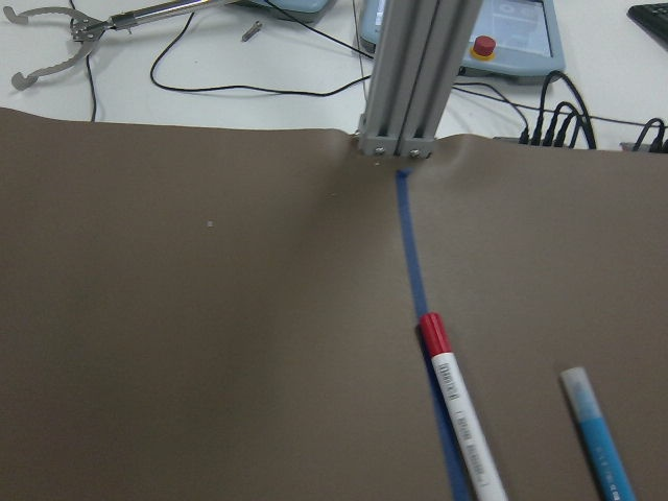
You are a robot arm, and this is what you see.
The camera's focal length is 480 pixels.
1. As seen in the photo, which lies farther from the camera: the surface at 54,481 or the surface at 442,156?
The surface at 442,156.
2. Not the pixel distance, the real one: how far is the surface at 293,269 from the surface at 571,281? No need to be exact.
0.23 meters.
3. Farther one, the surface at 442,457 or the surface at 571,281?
The surface at 571,281.
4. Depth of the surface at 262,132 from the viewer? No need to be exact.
0.45 meters.
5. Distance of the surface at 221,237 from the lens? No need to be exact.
0.38 meters.
